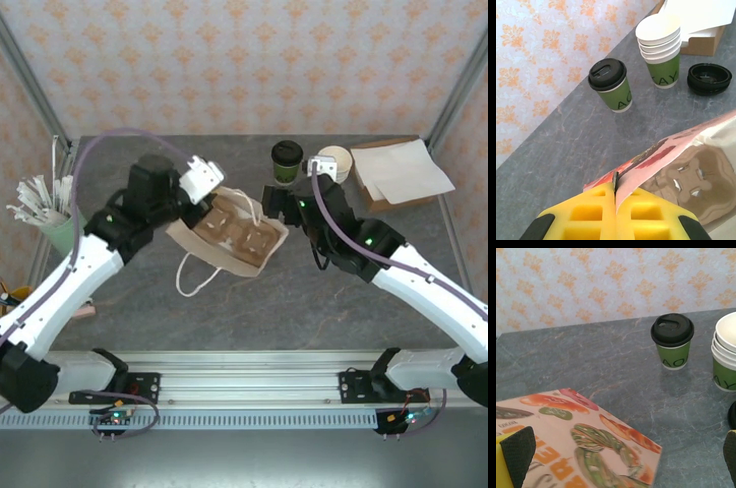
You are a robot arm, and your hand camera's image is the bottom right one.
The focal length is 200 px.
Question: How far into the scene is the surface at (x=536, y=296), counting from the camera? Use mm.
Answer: 616mm

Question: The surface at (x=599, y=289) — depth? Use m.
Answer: 0.562m

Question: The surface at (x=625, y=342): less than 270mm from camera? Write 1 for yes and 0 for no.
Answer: 0

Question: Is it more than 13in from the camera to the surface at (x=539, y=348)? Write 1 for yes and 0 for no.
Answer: 1

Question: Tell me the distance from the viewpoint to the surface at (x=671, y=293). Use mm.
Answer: 537mm

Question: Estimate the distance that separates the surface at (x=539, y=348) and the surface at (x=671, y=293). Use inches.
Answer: 17.9in

